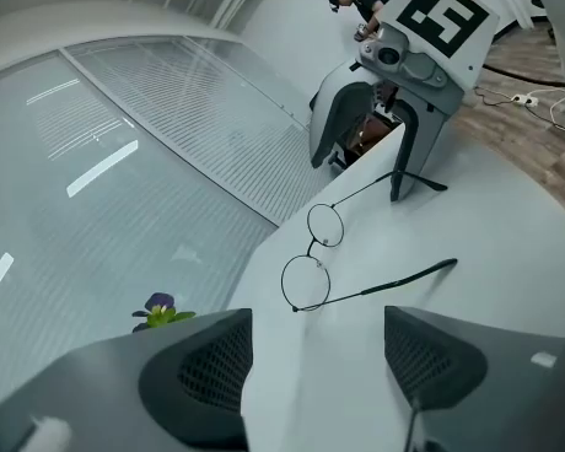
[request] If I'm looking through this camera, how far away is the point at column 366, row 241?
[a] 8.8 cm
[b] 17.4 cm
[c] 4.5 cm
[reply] [b] 17.4 cm
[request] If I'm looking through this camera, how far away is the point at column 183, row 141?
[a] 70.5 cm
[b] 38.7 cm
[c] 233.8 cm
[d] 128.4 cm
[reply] [a] 70.5 cm
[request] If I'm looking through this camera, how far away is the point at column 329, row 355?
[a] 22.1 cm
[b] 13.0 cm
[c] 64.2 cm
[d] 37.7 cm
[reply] [b] 13.0 cm
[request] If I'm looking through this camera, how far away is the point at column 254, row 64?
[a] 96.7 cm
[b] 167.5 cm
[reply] [b] 167.5 cm
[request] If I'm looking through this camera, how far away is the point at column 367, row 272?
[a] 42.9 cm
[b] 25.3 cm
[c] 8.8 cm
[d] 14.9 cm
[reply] [d] 14.9 cm
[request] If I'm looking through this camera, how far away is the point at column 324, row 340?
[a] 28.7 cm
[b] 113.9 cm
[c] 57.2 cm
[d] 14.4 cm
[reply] [d] 14.4 cm
